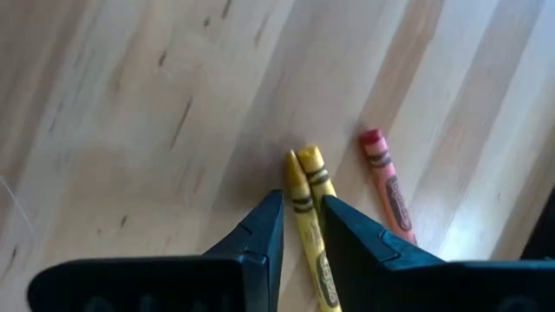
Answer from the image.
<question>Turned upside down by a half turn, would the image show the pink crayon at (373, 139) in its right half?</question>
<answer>no</answer>
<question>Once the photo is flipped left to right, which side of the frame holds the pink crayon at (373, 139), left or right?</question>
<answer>left</answer>
